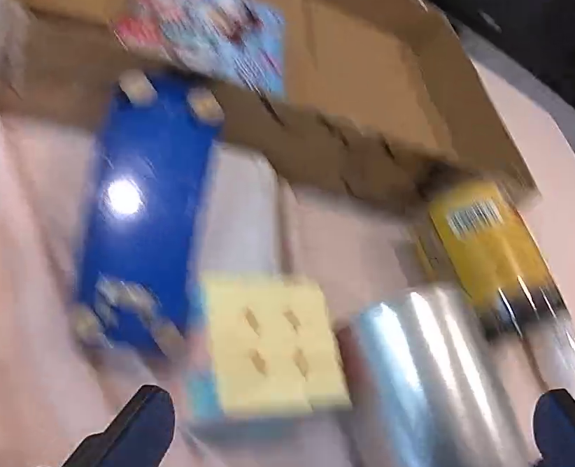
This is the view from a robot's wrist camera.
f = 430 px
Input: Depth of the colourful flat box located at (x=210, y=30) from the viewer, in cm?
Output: That's 29.3 cm.
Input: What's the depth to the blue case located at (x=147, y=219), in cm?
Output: I'd estimate 18.1 cm.
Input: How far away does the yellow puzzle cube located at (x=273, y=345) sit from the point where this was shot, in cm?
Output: Approximately 15.7 cm.
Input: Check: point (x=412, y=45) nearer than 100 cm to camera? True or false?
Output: True.
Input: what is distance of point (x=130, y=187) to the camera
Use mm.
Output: About 183 mm.
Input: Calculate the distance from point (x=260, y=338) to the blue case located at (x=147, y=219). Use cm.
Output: 7.3 cm
